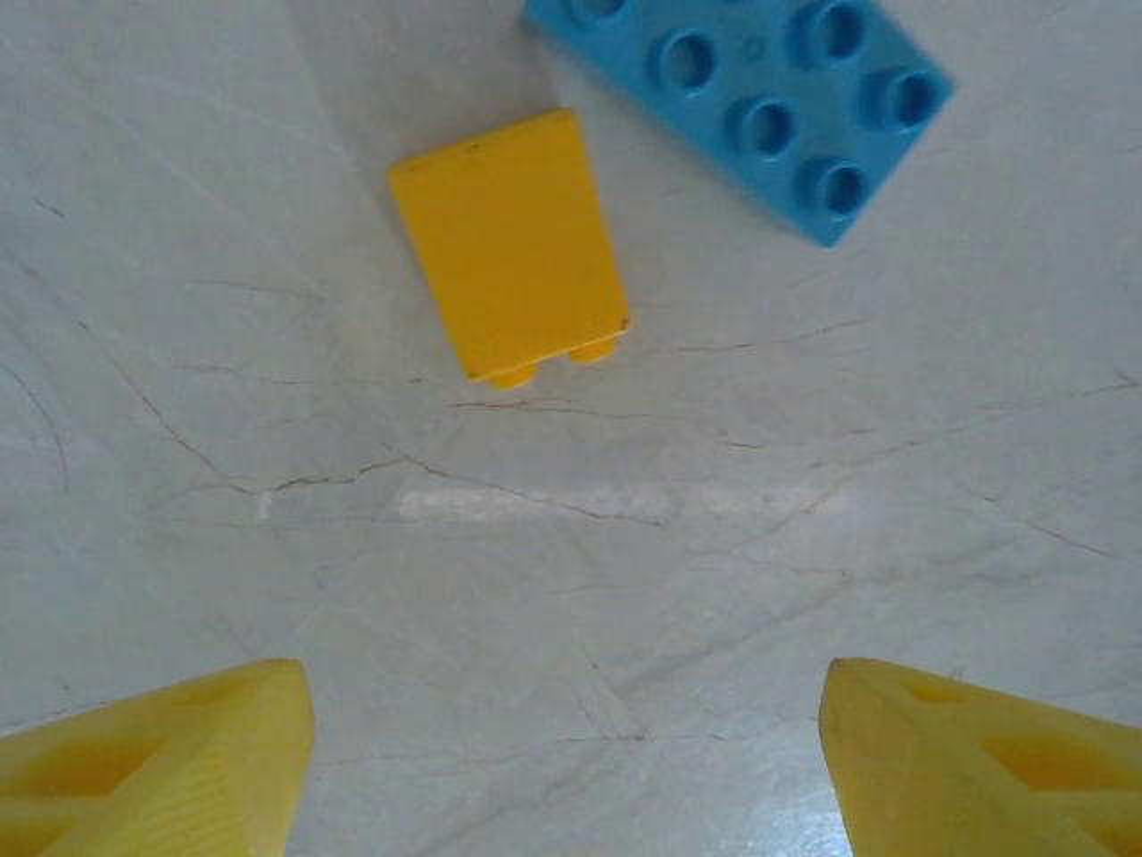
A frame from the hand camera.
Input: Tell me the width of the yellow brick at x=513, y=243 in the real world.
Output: 3.1 cm
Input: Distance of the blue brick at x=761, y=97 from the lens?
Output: 10.5 cm
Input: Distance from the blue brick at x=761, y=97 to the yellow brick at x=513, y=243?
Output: 4.4 cm
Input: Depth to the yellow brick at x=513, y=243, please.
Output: 11.6 cm
